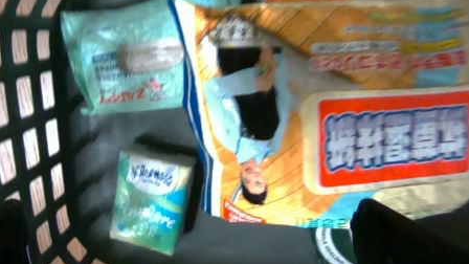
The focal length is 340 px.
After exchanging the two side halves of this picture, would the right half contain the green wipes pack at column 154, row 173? yes
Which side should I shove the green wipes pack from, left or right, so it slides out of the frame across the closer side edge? right
